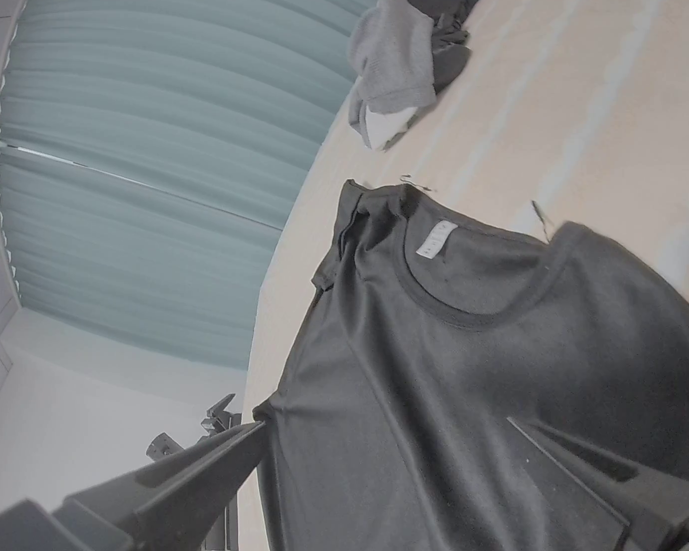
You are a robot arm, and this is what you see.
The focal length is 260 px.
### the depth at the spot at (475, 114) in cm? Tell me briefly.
18.4 centimetres from the camera.

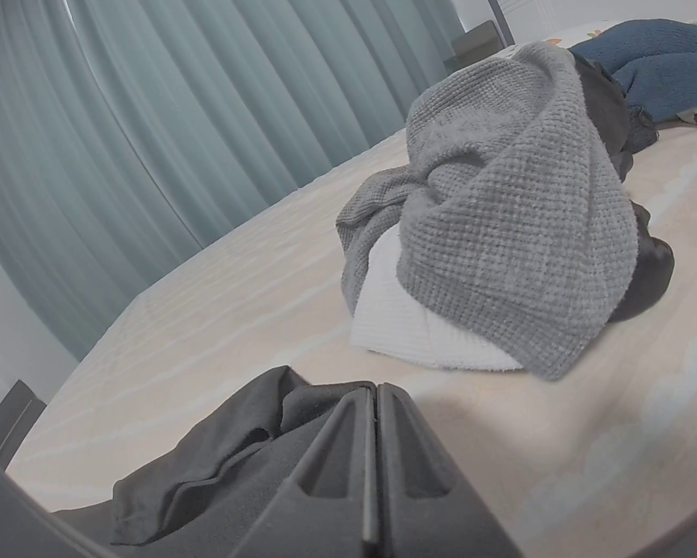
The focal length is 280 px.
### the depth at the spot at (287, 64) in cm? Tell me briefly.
99.9 centimetres from the camera.

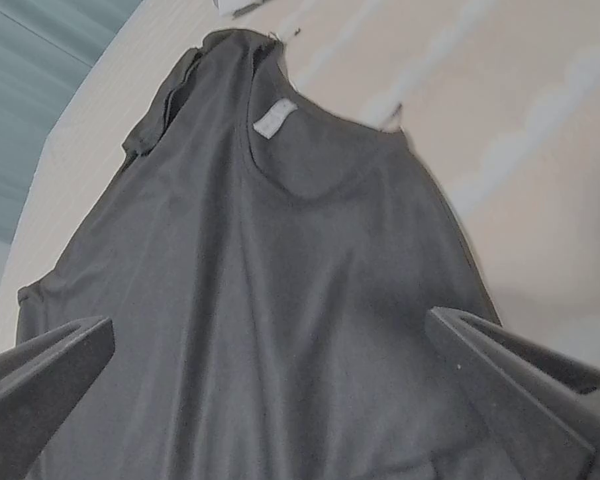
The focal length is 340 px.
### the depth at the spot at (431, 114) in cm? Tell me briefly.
16.2 centimetres from the camera.

